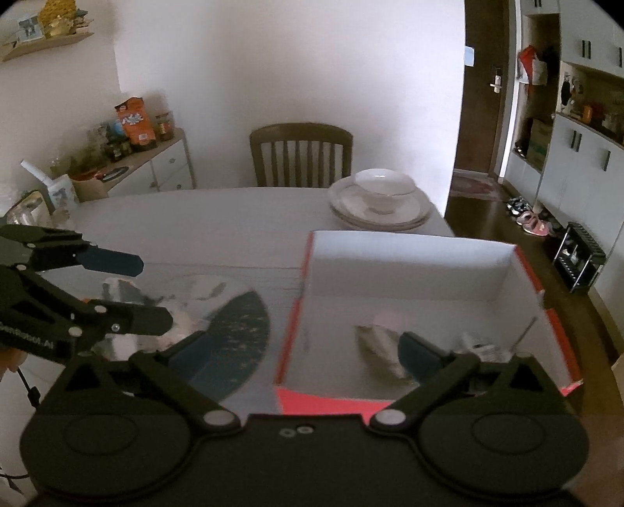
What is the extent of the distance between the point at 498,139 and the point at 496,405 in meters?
3.25

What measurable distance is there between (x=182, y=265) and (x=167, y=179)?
859mm

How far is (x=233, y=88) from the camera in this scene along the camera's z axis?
1076 millimetres

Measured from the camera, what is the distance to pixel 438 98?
990mm

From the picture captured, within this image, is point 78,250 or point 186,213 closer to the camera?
point 78,250

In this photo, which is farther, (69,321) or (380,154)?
(380,154)

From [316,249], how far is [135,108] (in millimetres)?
1150

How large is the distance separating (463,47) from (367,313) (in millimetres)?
1201

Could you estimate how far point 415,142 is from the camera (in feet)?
3.75

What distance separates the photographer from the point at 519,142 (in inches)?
80.96

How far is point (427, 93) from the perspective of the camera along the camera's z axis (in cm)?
98.4

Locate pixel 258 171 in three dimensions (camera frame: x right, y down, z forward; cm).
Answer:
(-21.3, -43.2, 126.4)

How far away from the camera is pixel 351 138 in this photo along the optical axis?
1.06 meters

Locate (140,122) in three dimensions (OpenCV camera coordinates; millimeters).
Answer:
(-711, -623, 1003)

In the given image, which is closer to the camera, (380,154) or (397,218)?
(397,218)

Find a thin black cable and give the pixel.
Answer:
[31, 392]

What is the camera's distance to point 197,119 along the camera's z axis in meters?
1.18

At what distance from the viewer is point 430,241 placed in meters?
0.33
